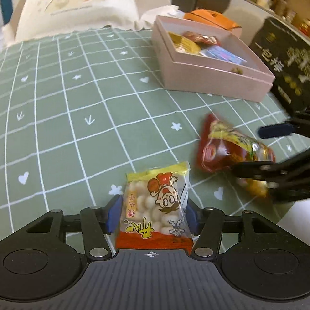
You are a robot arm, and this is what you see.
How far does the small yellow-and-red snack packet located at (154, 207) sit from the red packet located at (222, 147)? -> 106 mm
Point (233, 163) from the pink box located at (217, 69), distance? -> 145 mm
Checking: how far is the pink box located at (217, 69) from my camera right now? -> 232 mm
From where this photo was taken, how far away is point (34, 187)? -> 154 mm
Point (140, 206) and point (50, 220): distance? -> 69 mm
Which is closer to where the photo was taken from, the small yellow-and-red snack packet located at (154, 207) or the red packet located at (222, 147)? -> the small yellow-and-red snack packet
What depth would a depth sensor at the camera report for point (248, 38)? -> 868 mm
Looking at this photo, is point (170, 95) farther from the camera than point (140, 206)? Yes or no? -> yes
